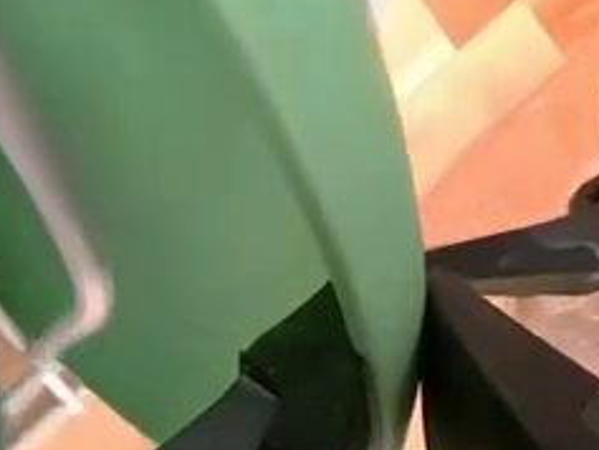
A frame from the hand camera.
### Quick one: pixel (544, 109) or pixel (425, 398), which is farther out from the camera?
pixel (544, 109)

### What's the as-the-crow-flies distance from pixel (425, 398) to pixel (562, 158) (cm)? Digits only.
33

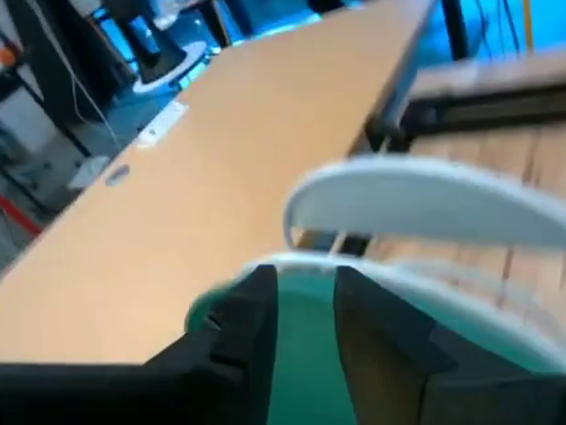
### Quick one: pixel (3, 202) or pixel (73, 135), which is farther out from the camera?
pixel (73, 135)

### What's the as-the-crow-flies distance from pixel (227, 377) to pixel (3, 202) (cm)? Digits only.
277

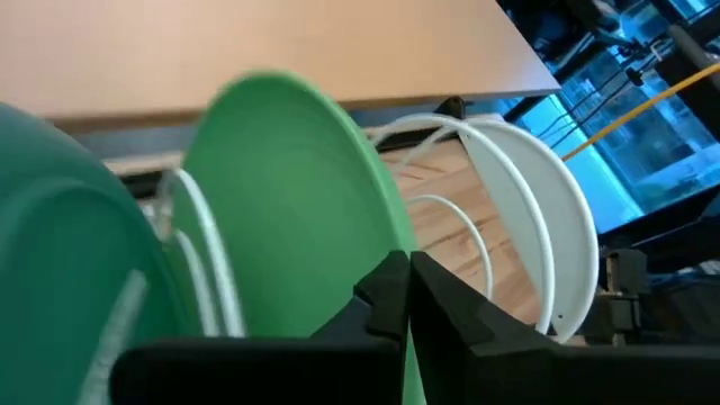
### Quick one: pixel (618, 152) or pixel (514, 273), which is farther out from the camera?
pixel (618, 152)

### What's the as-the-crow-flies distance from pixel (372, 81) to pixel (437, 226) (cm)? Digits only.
26

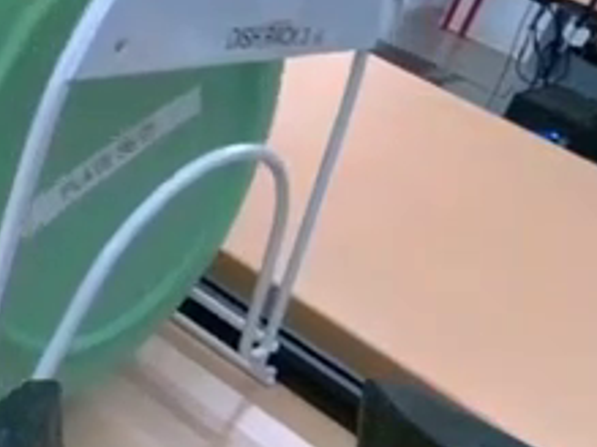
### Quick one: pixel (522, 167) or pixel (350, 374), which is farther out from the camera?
pixel (522, 167)

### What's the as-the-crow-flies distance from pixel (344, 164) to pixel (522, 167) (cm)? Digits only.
29

